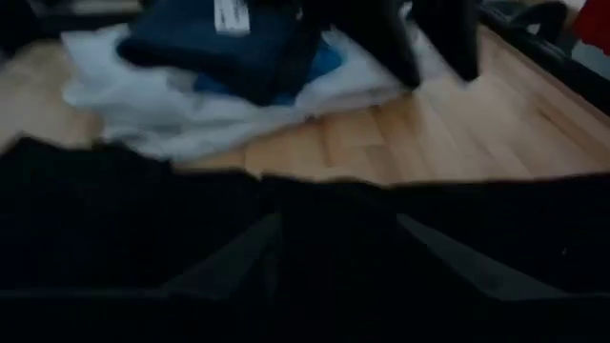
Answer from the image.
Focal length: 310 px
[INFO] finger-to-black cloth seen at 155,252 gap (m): 0.150
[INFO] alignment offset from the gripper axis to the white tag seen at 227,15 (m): 0.091 left, 0.094 up
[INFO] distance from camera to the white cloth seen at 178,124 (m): 0.276
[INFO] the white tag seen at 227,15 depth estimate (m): 0.315
